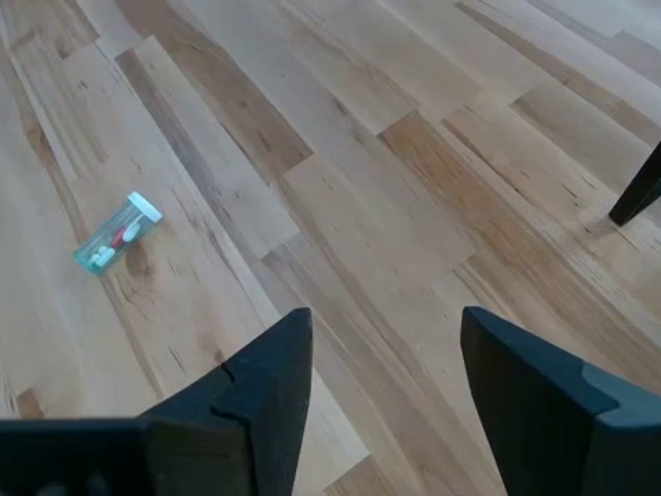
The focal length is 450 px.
How far to go forward till I'm level with the white cap located at x=137, y=199? A rough figure will do. Don't use digits. Answer: two hundred sixteen millimetres
Please report the left/right offset of the white cap located at x=137, y=199 from the gripper. A rough figure will do. Don't use digits. Answer: left one hundred sixty-seven millimetres
